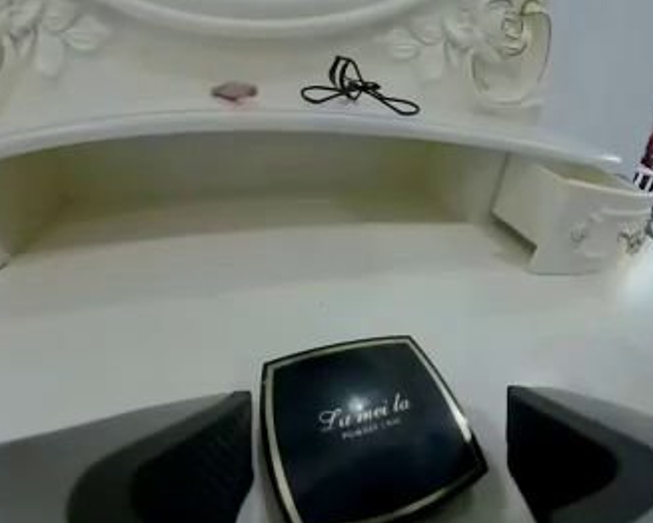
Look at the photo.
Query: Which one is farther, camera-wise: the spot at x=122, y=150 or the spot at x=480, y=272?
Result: the spot at x=122, y=150
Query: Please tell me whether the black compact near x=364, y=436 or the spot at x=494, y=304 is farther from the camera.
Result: the spot at x=494, y=304
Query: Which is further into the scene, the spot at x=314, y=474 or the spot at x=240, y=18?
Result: the spot at x=240, y=18
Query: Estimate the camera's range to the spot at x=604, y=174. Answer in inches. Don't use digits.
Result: nine inches
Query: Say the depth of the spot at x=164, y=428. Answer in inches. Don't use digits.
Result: three inches
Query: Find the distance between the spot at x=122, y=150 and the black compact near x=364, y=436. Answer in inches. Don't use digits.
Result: eleven inches
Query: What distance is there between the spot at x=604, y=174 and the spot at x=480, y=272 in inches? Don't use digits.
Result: eight inches
